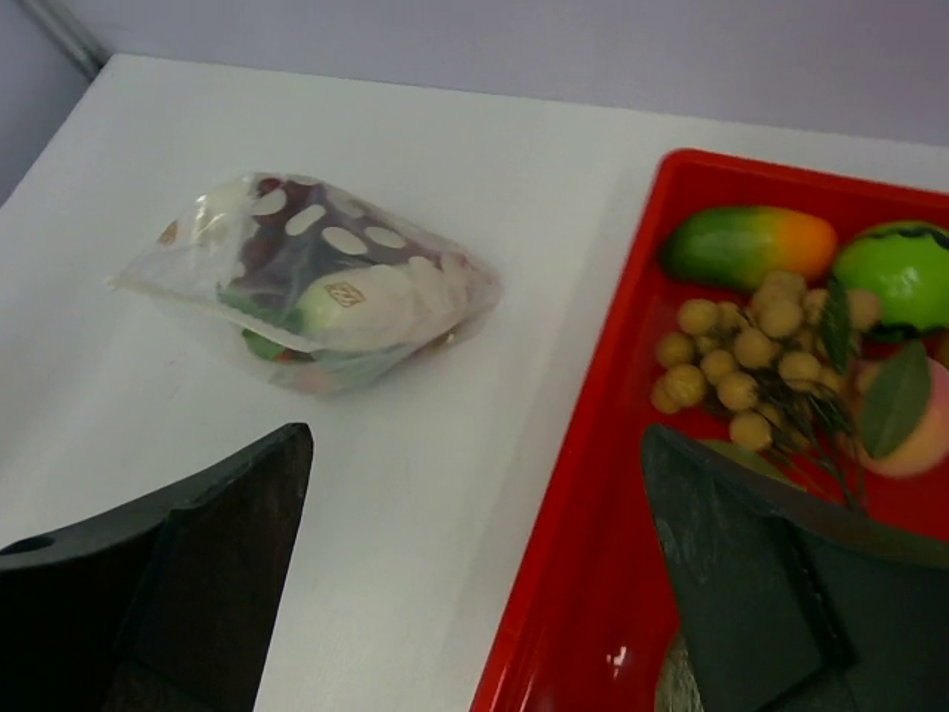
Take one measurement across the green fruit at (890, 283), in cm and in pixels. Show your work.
Physical size ≈ 7.4 cm
Opposite edges: (890, 224), (890, 337)
Apparent size = 337 − 224 = 113 px
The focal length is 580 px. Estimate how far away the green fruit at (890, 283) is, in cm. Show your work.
Distance from the camera = focal length × physical size / apparent size = 580 × 7.4 / 113 = 38.0 cm
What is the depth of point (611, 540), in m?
0.401
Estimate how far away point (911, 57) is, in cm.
42.5
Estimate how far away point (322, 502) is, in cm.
44.9
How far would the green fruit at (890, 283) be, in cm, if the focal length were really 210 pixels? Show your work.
Distance from the camera = focal length × physical size / apparent size = 210 × 7.4 / 113 = 13.8 cm
